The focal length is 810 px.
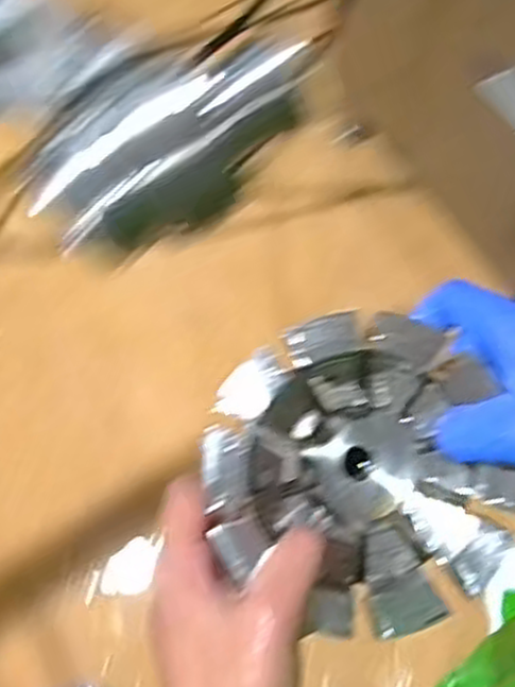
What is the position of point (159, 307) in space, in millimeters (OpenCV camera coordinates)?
(-192, -73, 1638)

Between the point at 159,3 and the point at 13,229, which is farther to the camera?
the point at 13,229

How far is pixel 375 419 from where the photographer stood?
385 mm

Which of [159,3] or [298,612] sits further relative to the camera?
[159,3]

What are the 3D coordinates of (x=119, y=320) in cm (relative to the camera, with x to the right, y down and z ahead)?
(-26.9, -4.8, 163.3)

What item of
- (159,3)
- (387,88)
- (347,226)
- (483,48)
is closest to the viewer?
(159,3)

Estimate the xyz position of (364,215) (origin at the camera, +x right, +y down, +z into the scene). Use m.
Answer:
(0.221, -0.265, 1.649)

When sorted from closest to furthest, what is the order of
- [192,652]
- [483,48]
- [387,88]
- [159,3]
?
[192,652], [159,3], [483,48], [387,88]

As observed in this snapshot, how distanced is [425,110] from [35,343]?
2.848 feet

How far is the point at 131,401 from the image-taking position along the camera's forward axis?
1.633 m

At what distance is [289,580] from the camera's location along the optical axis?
320 mm

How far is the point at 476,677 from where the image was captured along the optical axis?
1010mm

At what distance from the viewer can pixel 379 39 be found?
144.2 cm

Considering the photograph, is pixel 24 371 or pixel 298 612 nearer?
pixel 298 612

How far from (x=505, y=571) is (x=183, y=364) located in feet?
2.388

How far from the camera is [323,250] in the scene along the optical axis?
1.669 meters

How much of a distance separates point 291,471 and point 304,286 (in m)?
1.326

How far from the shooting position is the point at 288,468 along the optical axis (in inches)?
14.35

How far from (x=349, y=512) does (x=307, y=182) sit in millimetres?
1306

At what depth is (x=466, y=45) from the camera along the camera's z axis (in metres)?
1.382

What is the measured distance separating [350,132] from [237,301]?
407mm

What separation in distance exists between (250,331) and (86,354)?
1.061ft

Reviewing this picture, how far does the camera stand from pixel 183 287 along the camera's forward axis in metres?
1.640
